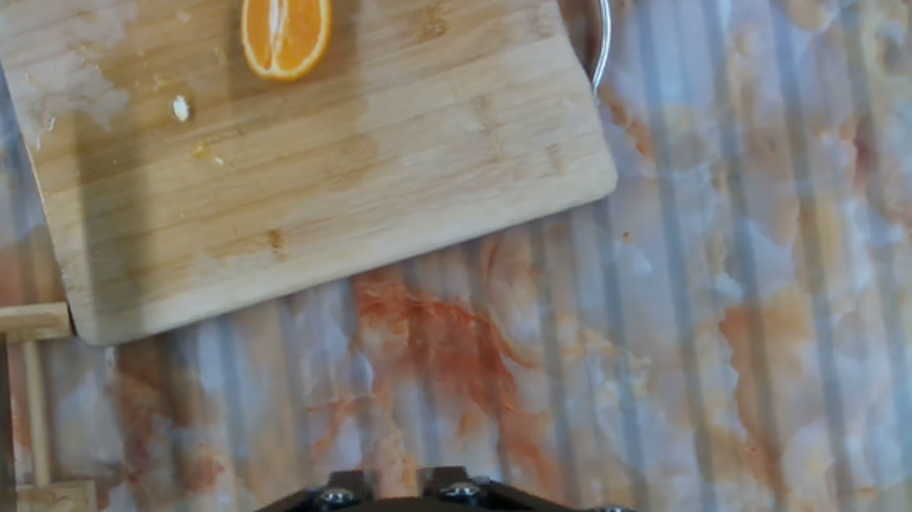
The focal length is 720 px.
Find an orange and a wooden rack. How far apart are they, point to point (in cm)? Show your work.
Orange: pixel (284, 48), depth ≈ 40.0 cm
Wooden rack: pixel (56, 503), depth ≈ 43.7 cm
Gap across the image ≈ 29.8 cm
Depth gap = 43.7 − 40.0 = 3.7 cm
Total distance = √(gap across the image² + depth gap²) = √(29.8² + 3.7²) = 30.0 cm
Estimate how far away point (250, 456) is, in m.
0.450
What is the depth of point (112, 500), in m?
0.455
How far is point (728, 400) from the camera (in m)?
0.435
